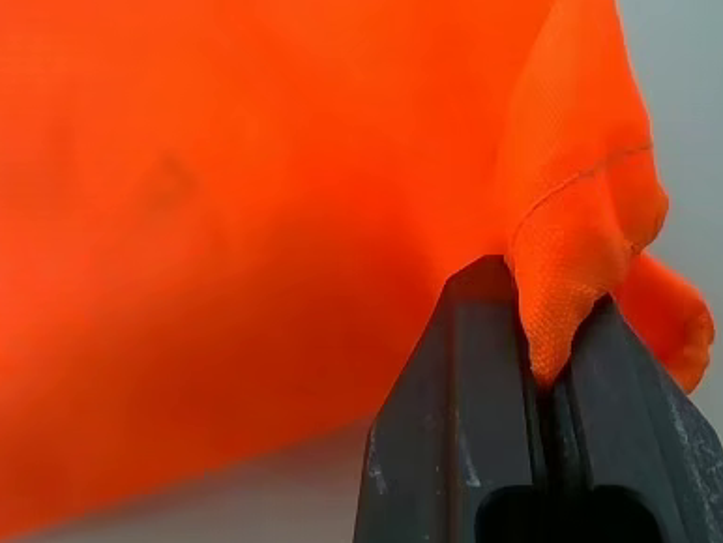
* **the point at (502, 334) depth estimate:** 7.1 centimeters
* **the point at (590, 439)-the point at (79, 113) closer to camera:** the point at (590, 439)
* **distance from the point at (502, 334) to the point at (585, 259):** 1.1 centimeters
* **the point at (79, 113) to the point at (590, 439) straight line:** 9.0 centimeters
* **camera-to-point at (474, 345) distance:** 7.0 centimeters
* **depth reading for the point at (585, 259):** 7.0 centimeters
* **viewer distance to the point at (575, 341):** 6.8 centimeters
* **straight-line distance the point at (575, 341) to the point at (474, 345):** 1.0 centimeters
